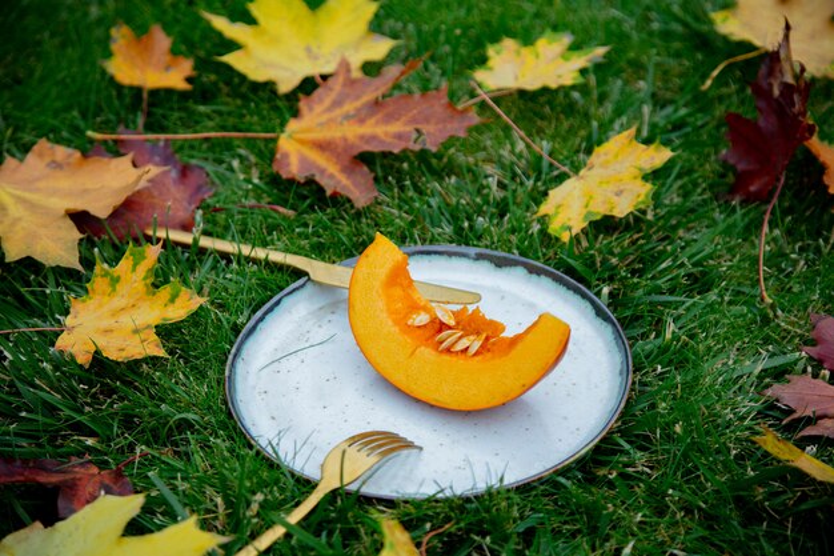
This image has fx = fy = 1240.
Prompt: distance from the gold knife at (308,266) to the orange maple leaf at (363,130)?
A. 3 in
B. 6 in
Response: B

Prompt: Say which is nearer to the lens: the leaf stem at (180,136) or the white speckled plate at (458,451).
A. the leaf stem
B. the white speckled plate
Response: B

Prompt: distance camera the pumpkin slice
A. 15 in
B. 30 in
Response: B

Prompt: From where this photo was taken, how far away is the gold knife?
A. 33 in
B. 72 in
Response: A

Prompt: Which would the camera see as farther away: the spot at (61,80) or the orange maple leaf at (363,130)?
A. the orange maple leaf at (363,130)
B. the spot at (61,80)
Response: B

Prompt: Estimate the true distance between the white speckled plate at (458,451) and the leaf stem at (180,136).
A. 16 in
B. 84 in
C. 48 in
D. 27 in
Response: A

